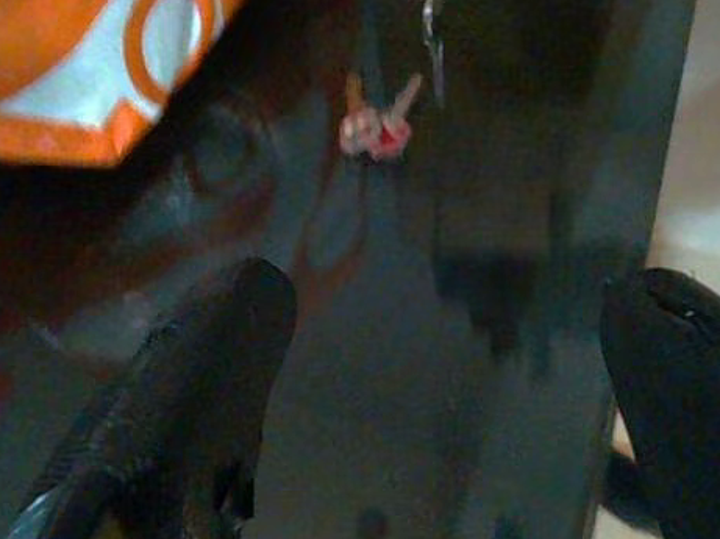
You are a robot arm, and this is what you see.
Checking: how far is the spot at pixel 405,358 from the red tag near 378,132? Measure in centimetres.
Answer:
10.3 cm.
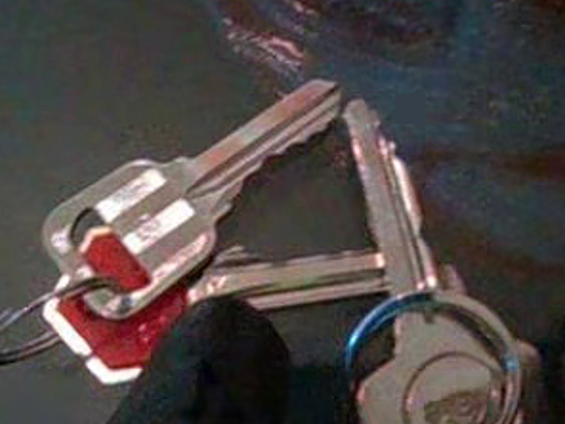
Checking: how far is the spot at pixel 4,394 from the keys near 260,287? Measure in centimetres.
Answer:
4.0 cm.
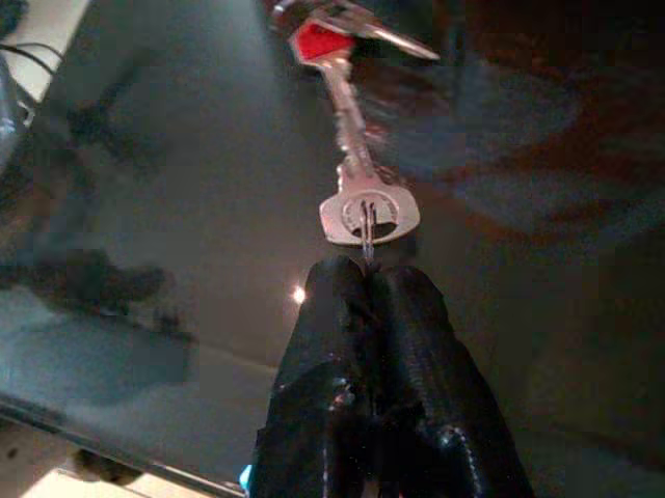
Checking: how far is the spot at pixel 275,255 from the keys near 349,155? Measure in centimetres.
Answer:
5.1 cm.
